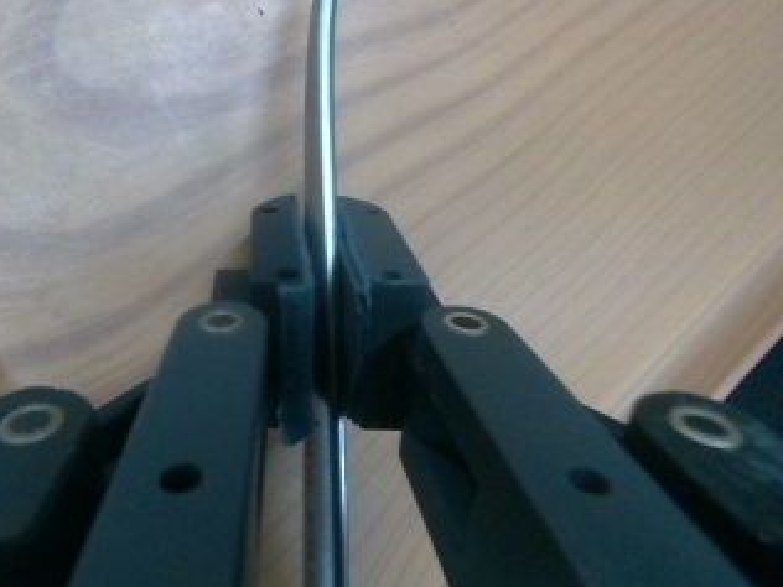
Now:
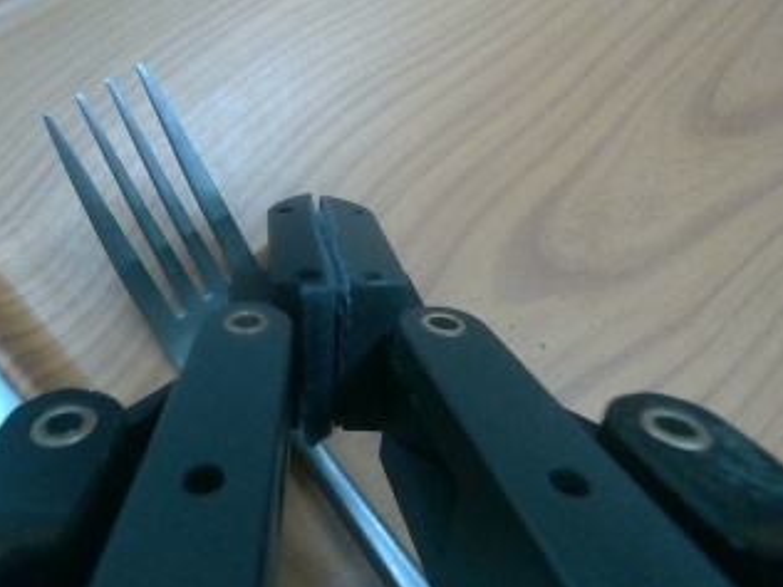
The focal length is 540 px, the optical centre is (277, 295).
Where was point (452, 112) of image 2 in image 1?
out of view
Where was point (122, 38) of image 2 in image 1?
out of view
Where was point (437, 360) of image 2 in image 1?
on the gripper
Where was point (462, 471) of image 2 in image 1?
on the gripper
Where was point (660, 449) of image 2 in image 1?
on the gripper
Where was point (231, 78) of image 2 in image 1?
out of view
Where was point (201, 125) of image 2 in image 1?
out of view
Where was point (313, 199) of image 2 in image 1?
moved
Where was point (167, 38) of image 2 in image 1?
out of view
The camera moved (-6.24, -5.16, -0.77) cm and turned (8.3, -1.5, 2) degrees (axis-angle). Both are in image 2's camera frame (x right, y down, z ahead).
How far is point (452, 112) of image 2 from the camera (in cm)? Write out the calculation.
In image 1: out of view, so can't triangulate
Depth by eye ≈ 12.4 cm
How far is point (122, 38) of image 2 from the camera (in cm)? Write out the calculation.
In image 1: out of view, so can't triangulate
Depth by eye ≈ 10.7 cm
